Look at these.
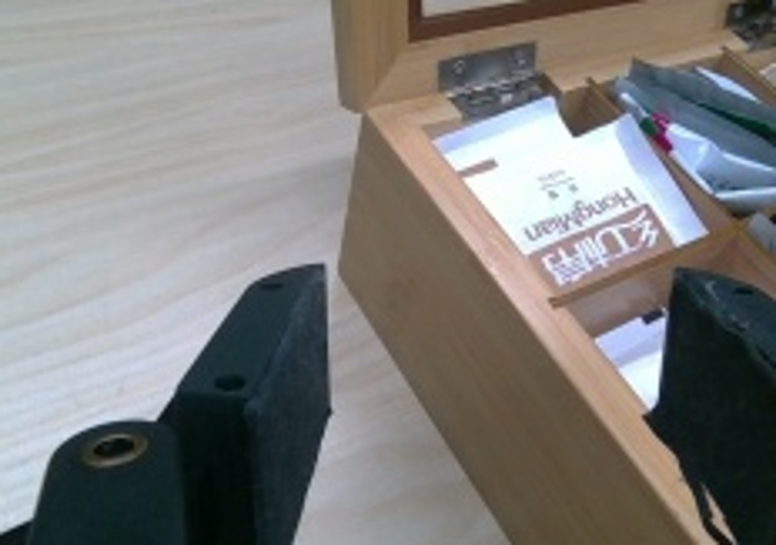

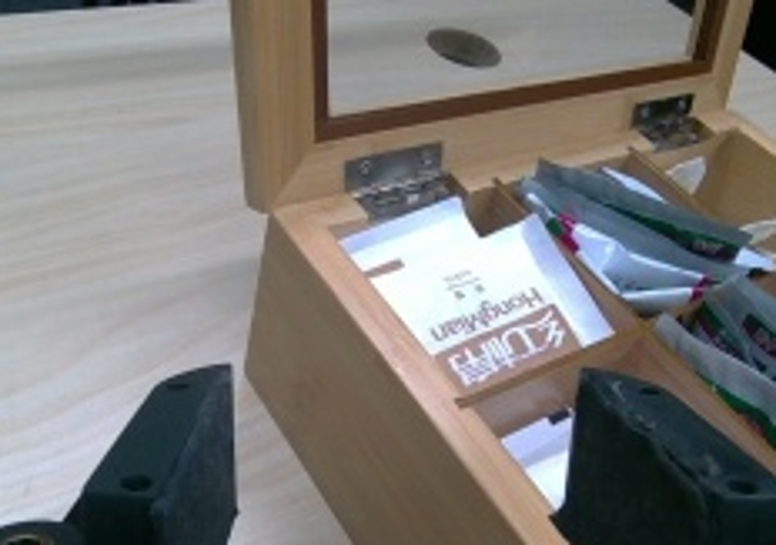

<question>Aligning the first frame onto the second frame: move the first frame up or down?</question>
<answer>down</answer>
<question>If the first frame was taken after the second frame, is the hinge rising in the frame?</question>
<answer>yes</answer>
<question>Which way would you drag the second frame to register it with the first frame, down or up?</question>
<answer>up</answer>
